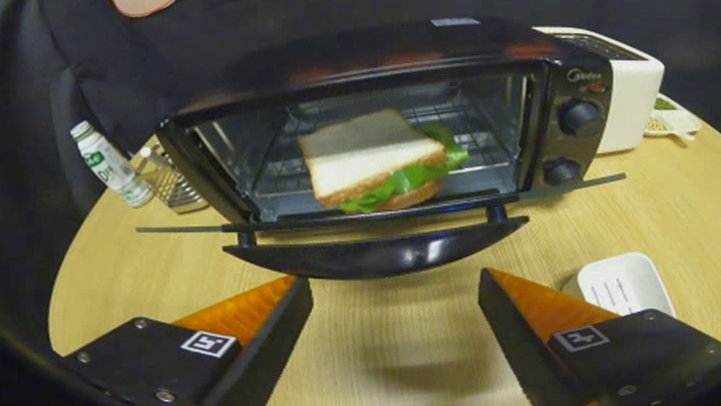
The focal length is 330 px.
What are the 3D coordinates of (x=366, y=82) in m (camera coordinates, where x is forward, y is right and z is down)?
(0.203, 0.003, -0.091)

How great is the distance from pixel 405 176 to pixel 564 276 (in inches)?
7.27

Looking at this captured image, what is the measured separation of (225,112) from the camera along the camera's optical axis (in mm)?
221

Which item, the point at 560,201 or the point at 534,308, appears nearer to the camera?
the point at 534,308

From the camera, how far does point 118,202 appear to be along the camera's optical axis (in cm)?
54.2

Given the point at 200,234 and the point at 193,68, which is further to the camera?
the point at 193,68

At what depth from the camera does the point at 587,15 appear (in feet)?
1.607

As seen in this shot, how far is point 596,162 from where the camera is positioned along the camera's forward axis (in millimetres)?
345

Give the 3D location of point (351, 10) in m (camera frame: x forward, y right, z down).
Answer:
(0.565, -0.029, -0.451)

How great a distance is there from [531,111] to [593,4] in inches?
25.30

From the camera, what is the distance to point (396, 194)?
27.4cm

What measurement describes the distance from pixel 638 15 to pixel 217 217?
3.405ft

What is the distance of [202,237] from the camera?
1.344ft

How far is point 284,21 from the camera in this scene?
59.2 cm

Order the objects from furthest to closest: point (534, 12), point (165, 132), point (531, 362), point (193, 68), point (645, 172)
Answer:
point (193, 68) > point (534, 12) > point (645, 172) > point (165, 132) > point (531, 362)

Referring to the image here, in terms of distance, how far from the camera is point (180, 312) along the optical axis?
32.4cm

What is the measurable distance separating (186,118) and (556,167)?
31.0 cm
